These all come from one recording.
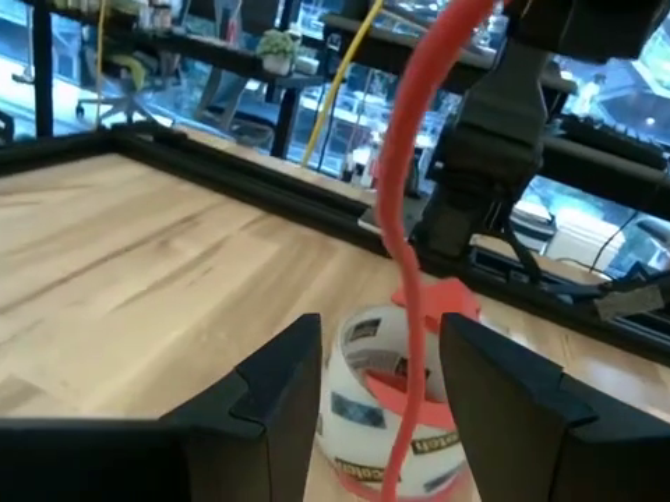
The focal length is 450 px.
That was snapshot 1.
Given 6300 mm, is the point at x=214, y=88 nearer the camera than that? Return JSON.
{"estimate": true}

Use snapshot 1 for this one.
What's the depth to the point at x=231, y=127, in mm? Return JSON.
{"estimate_mm": 2733}

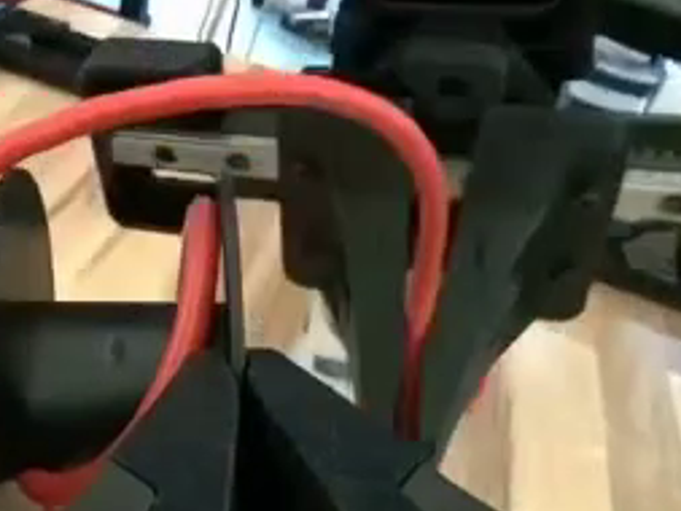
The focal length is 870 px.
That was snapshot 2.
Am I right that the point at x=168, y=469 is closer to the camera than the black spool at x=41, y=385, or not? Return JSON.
{"estimate": true}

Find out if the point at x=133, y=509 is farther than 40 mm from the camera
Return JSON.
{"estimate": true}

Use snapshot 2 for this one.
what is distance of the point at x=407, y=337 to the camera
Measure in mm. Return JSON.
{"estimate_mm": 173}

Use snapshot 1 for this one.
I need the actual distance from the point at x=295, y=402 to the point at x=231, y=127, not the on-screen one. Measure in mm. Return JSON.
{"estimate_mm": 2840}

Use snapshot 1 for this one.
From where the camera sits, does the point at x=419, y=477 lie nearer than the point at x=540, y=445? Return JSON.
{"estimate": false}

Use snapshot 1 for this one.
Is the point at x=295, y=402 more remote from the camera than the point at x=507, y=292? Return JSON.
{"estimate": false}

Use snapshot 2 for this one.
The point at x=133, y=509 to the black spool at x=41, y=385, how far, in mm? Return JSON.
{"estimate_mm": 63}

